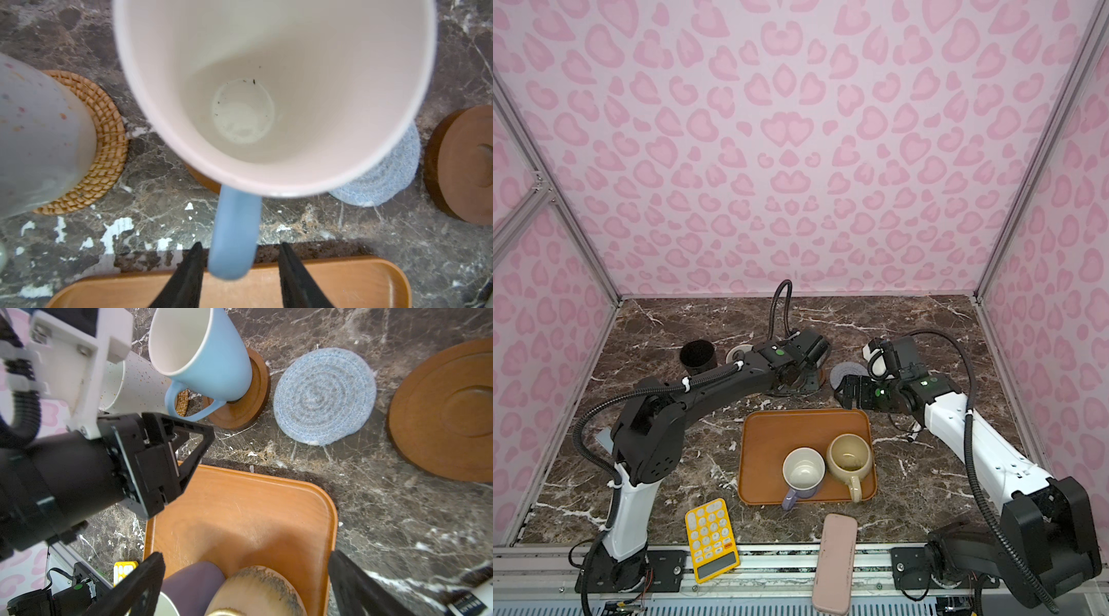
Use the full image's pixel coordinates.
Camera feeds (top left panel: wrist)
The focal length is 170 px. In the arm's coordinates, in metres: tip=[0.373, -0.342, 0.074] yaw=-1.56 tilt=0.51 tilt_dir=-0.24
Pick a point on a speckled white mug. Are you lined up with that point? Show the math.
Speckled white mug: at (40, 133)
Where the gripper would land: (232, 215)
Offset right in the image ≈ -0.101 m
Offset up in the image ≈ 0.061 m
Image right, in the arm's axes = (cos(yaw), sin(yaw)) = (cos(-1.56), sin(-1.56)) = (0.011, -1.000)
Image up, in the arm's axes = (-sin(yaw), cos(yaw)) = (1.000, 0.011)
Move = offset right × image right + offset up × image up = -0.101 × (0.011, -1.000) + 0.061 × (1.000, 0.011) = (0.060, 0.102) m
Goal = tip + move = (0.373, -0.342) + (0.060, 0.102) = (0.433, -0.240) m
Distance to move = √(0.060² + 0.102²) = 0.118 m
Lined up (within 0.02 m)? 0.118 ≥ 0.02, so no
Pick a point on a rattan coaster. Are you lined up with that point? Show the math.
Rattan coaster: at (106, 138)
Where the gripper would land: (232, 215)
Offset right in the image ≈ -0.099 m
Offset up in the image ≈ 0.063 m
Image right, in the arm's axes = (cos(yaw), sin(yaw)) = (cos(-1.56), sin(-1.56)) = (0.011, -1.000)
Image up, in the arm's axes = (-sin(yaw), cos(yaw)) = (1.000, 0.011)
Move = offset right × image right + offset up × image up = -0.099 × (0.011, -1.000) + 0.063 × (1.000, 0.011) = (0.062, 0.100) m
Goal = tip + move = (0.373, -0.342) + (0.062, 0.100) = (0.435, -0.242) m
Distance to move = √(0.062² + 0.100²) = 0.118 m
Lined up (within 0.02 m)? 0.118 ≥ 0.02, so no
